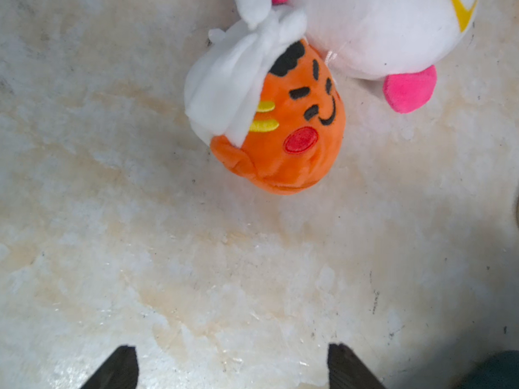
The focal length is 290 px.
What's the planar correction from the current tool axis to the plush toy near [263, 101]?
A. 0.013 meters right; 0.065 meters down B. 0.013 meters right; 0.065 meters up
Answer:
B
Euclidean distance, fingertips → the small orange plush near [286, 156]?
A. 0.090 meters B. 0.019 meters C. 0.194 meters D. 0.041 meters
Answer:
A
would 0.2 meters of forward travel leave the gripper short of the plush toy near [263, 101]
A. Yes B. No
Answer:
B
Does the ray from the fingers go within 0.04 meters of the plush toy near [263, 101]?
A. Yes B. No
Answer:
B
